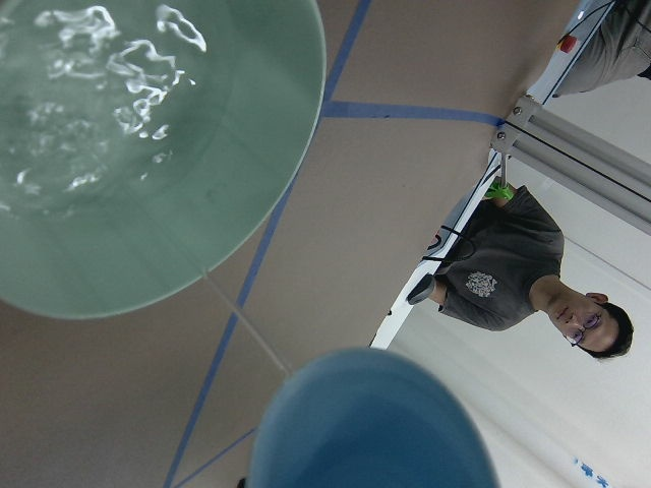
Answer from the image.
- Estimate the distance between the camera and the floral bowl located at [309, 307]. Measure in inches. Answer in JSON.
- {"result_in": null}
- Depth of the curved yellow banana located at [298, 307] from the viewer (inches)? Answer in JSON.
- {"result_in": null}
